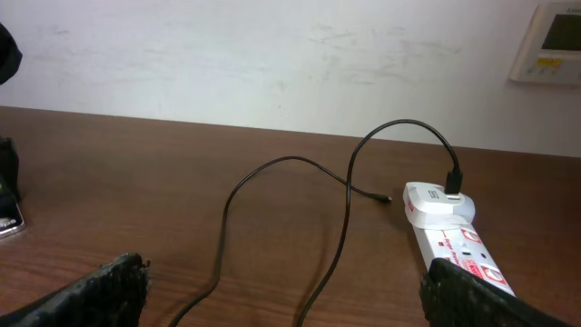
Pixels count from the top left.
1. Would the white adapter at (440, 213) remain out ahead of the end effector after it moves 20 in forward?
No
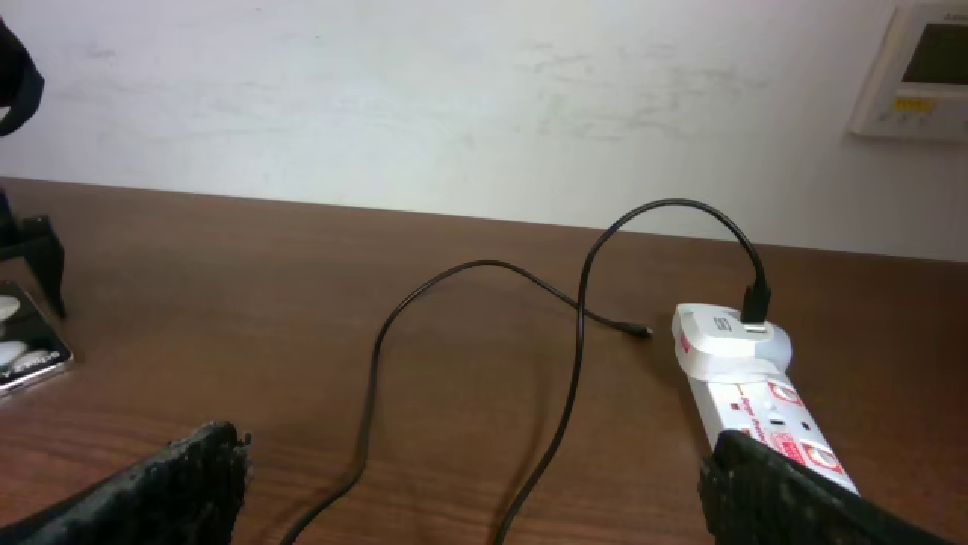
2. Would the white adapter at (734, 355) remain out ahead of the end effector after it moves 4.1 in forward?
Yes
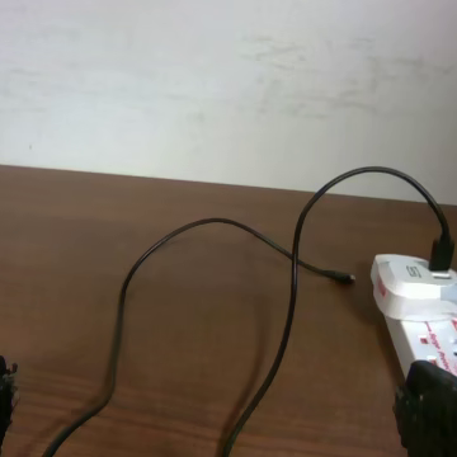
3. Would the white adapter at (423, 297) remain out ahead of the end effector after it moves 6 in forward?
Yes
